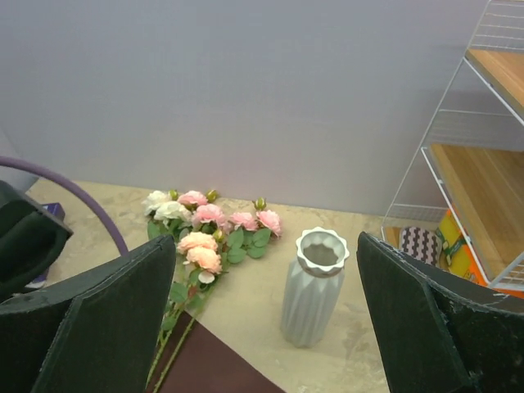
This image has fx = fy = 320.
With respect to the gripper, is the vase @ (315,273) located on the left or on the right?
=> Confirmed: right.
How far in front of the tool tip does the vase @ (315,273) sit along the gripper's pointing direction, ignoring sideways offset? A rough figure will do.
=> 11 cm.
